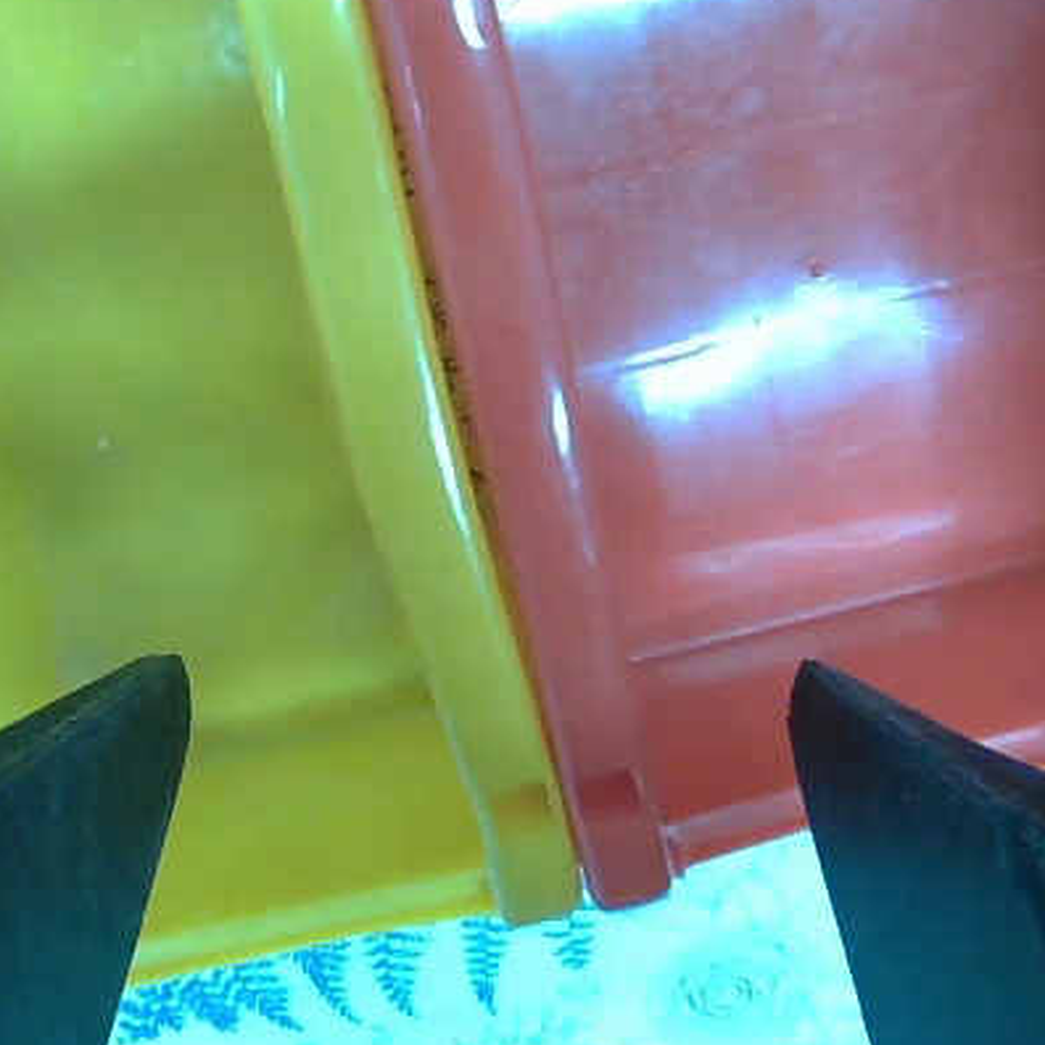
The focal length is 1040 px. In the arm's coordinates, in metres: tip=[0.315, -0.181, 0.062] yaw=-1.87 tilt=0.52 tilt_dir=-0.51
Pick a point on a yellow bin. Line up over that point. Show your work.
Yellow bin: at (19, 434)
Spot straight below the gripper: (489, 686)
Gap right in the picture ≈ -0.072 m
Gap up in the picture ≈ 0.029 m
Picture right, in the arm's axes = (cos(yaw), sin(yaw)) = (cos(-1.87), sin(-1.87)) = (-0.295, -0.956)
Picture up, in the arm's axes = (-sin(yaw), cos(yaw)) = (0.956, -0.295)
Move = gap right × picture right + gap up × picture up = -0.072 × (-0.295, -0.956) + 0.029 × (0.956, -0.295) = (0.049, 0.060) m
Goal = tip + move = (0.315, -0.181) + (0.049, 0.060) = (0.364, -0.121) m
Length of the move = √(0.049² + 0.060²) = 0.077 m
Lined up before the move (within 0.02 m)? 0.077 ≥ 0.02, so no
